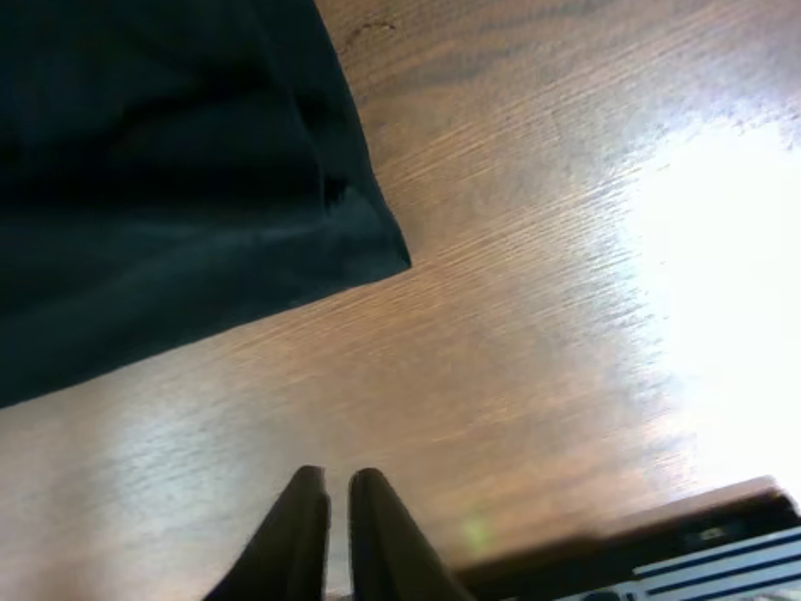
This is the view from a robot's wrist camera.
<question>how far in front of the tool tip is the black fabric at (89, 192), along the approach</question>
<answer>0.181 meters</answer>
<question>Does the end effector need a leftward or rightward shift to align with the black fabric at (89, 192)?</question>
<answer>left</answer>
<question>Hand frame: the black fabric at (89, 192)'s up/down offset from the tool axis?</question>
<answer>up 0.007 meters</answer>
